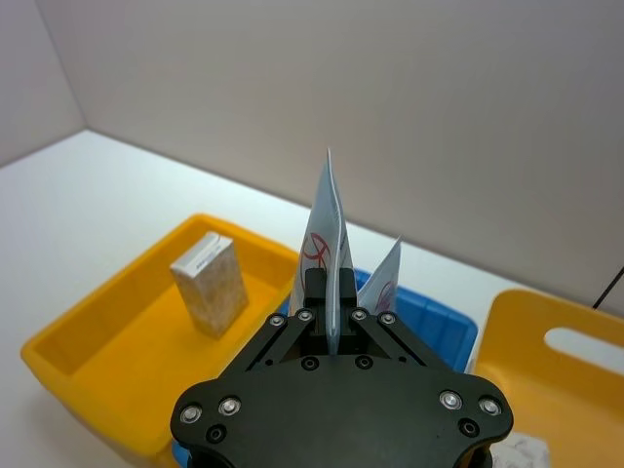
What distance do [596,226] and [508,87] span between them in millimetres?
179

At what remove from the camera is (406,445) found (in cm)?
9.4

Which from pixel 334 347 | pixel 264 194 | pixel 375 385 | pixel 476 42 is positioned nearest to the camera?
pixel 375 385

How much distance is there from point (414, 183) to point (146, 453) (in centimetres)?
39.2

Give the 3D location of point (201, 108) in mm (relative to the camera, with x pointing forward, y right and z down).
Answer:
(591, -174, -191)

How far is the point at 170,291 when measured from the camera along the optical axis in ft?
1.546

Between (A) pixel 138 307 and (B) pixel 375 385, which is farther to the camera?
(A) pixel 138 307

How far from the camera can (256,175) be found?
0.623 metres

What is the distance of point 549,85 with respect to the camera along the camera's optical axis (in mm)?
341

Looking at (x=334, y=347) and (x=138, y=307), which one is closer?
(x=334, y=347)

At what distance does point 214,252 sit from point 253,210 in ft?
0.746

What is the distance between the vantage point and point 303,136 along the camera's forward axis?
52.4 centimetres

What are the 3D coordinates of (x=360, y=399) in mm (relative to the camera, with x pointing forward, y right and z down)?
(106, 13, 47)

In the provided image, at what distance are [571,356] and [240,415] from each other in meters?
0.357

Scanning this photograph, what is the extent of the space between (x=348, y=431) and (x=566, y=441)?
0.360 m

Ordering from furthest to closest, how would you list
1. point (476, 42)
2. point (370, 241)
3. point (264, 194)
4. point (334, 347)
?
point (264, 194), point (370, 241), point (476, 42), point (334, 347)

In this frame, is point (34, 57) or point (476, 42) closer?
point (476, 42)

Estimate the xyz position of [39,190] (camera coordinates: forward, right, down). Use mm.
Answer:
(626, -453, -69)

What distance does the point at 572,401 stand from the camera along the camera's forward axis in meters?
0.366

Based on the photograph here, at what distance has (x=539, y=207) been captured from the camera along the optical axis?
16.44 inches

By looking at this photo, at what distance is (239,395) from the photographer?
0.110m

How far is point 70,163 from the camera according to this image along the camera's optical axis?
68.8 cm
